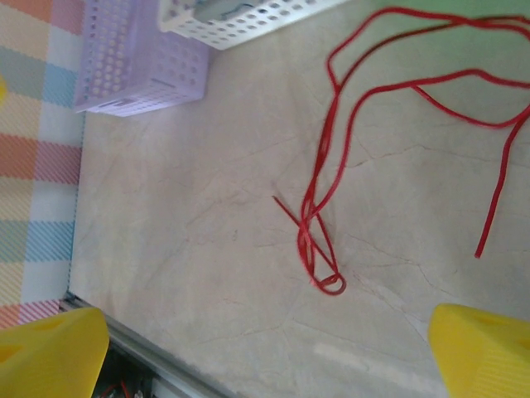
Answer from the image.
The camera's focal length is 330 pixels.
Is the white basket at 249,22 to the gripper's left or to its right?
left
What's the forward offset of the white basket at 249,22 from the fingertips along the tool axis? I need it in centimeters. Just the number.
30.1
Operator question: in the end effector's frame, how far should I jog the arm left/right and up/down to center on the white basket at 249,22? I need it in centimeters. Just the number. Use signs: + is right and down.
-1.4, -8.9
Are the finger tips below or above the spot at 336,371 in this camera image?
above
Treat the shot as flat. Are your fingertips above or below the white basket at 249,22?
below
